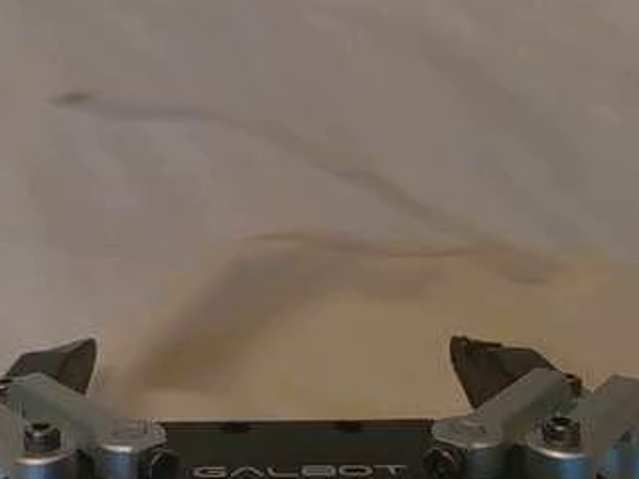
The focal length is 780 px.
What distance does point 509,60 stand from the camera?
1.654 ft

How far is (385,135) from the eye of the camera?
1.322 feet

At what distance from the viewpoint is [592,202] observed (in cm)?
43.1

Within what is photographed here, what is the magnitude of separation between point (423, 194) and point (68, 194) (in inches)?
6.74

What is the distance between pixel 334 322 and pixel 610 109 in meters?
0.298

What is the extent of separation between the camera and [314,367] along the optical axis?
0.281 metres

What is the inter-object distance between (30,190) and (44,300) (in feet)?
0.172

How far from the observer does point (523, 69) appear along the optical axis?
503 mm

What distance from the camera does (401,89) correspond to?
43.6 cm

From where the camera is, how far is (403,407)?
284 mm

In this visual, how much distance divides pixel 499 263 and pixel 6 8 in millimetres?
261

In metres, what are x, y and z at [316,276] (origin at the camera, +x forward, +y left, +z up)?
(0.308, 0.002, -0.014)

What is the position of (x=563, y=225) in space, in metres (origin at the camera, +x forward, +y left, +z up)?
(0.408, -0.122, 0.008)

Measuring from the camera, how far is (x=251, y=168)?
35.1cm

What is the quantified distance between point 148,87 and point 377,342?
161mm

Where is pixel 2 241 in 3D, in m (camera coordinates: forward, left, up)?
(0.271, 0.114, -0.001)

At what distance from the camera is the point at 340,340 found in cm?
29.5

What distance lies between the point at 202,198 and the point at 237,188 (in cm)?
1.9
